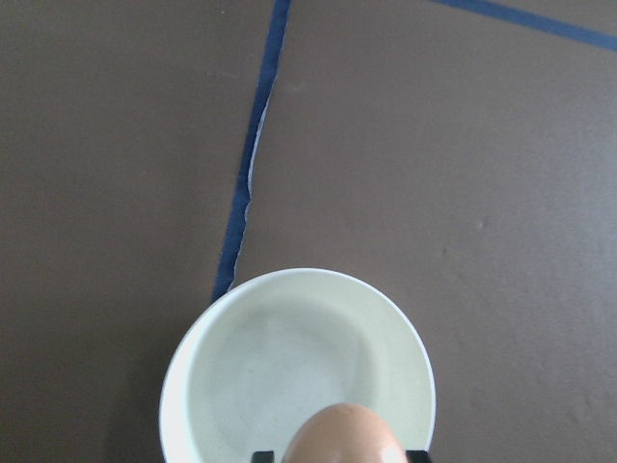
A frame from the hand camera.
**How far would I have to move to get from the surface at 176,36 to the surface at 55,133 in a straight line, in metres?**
They're about 0.084m apart.

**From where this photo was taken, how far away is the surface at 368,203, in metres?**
That's 0.256m.

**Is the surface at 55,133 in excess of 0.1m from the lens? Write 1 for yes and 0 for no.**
1

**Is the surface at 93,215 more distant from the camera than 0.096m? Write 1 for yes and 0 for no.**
1

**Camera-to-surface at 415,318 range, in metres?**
Depth: 0.252m.

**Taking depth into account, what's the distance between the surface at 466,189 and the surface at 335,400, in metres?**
Straight line: 0.142m.

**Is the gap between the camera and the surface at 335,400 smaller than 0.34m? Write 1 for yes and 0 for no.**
1

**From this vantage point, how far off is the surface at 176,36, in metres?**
0.250m.

